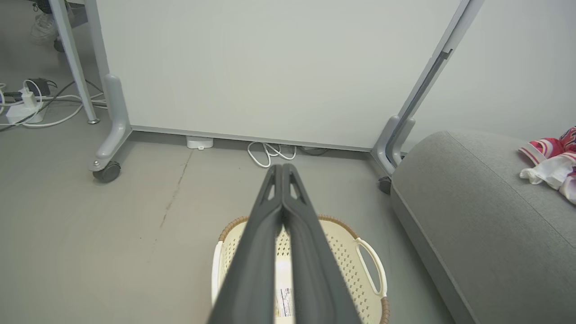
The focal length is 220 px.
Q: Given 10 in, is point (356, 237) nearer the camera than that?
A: no
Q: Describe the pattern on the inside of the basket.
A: rows of small holes
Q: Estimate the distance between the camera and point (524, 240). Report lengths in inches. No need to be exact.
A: 14
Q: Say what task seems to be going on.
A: possibly putting clothes in a basket
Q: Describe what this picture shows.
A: A gripper points down over a cream basket on a grey floor, with a wheeled white board ahead and a grey upholstered piece holding red and white cloth on the right.
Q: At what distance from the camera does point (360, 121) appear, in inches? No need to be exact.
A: 33
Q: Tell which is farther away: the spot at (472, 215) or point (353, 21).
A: point (353, 21)
